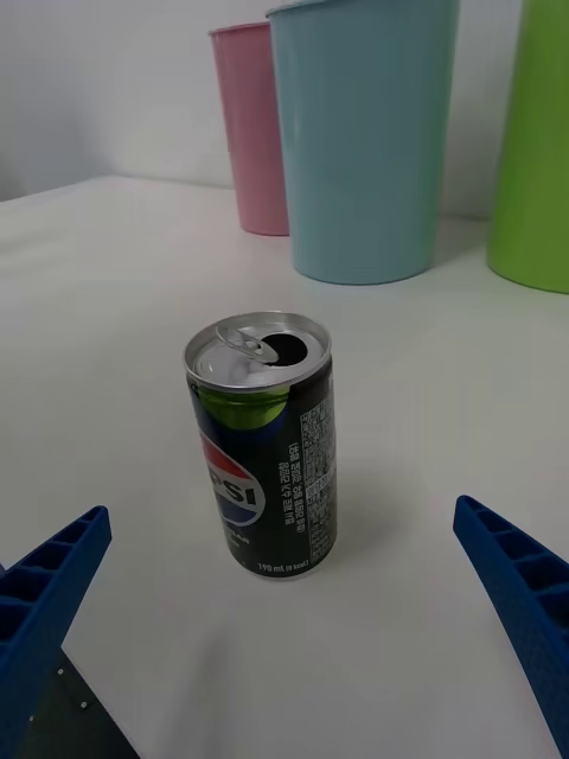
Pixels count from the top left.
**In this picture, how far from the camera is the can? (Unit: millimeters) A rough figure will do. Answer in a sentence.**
In this image, the depth of the can is roughly 155 millimetres.

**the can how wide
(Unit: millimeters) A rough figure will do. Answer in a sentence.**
The can is roughly 50 millimetres across.

